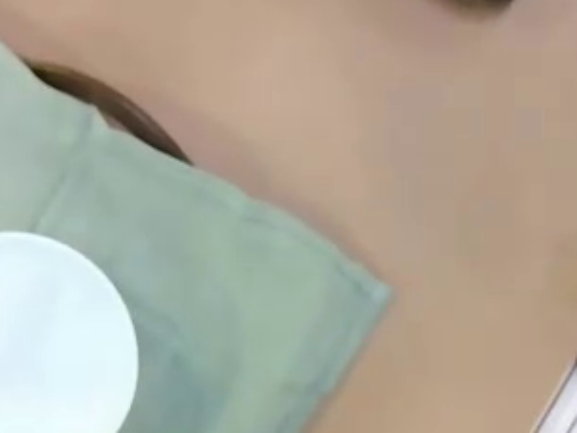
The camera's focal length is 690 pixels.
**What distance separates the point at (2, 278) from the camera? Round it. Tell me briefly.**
The camera is separated from the point at (2, 278) by 29 cm.

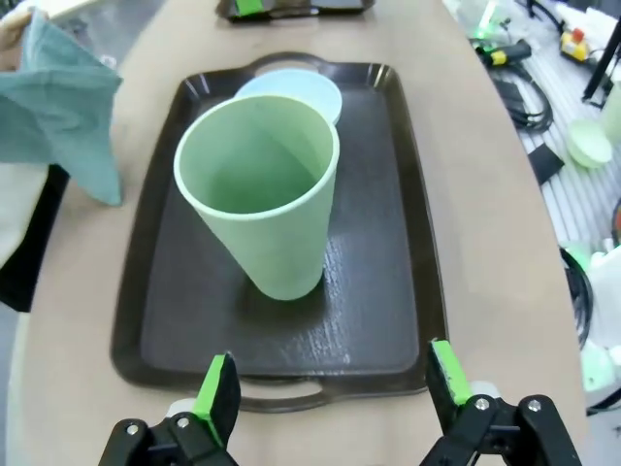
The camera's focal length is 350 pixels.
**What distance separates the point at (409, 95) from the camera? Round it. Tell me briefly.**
The camera is separated from the point at (409, 95) by 43 cm.

